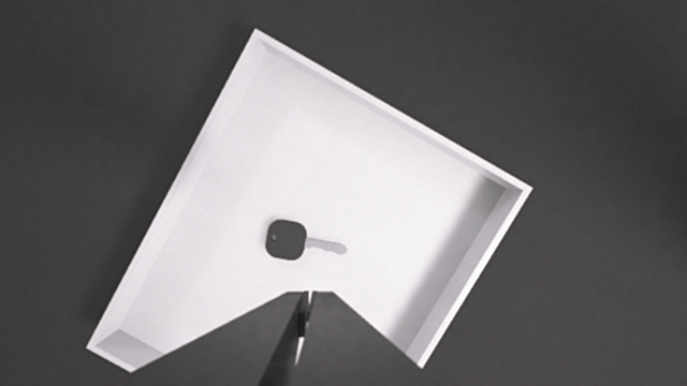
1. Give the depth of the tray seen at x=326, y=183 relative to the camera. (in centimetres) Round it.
~23 cm.
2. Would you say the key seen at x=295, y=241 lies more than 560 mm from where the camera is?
No.
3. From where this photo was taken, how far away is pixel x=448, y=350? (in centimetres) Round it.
~24 cm.
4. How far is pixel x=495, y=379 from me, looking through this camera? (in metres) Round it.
~0.24 m.
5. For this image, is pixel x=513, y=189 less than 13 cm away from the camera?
No.
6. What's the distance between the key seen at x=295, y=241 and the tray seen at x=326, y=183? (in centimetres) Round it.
~4 cm.
